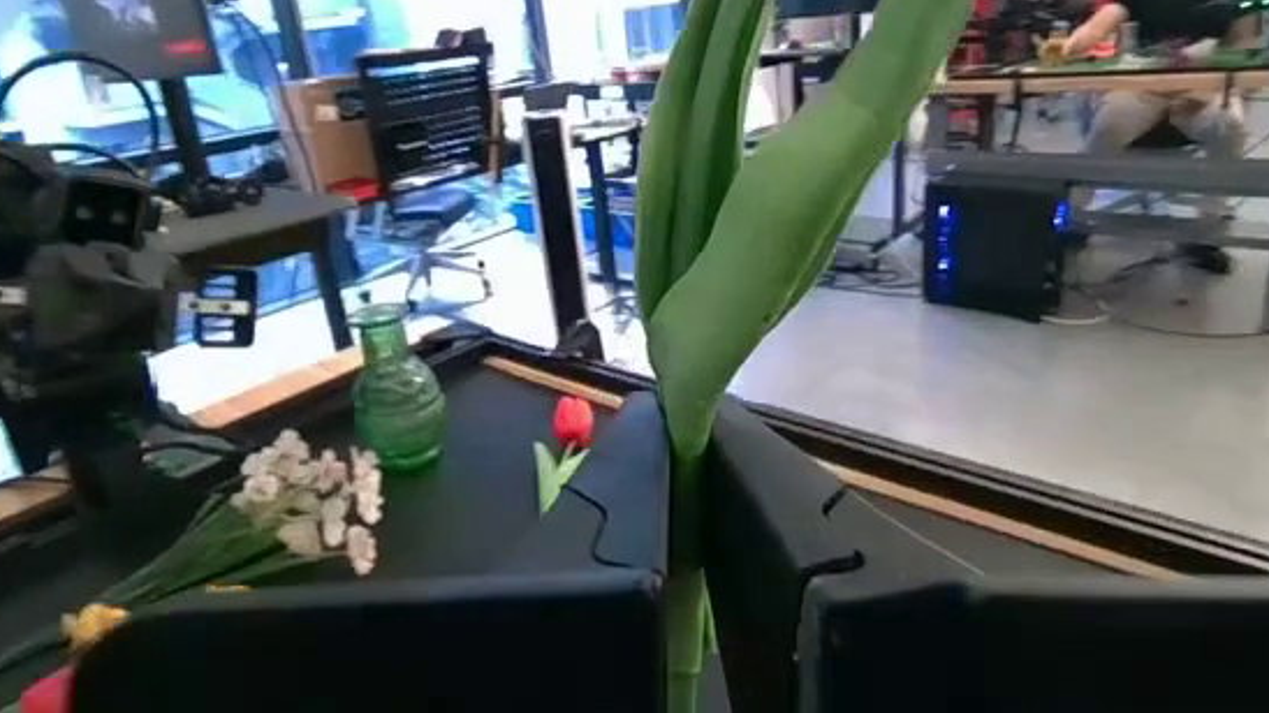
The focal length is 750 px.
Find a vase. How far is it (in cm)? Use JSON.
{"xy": [399, 401], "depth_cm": 61.3}
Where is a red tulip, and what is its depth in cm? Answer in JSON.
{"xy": [575, 413], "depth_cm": 64.1}
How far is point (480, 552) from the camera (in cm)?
51.8
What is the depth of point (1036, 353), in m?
2.583
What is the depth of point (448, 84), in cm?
247.4
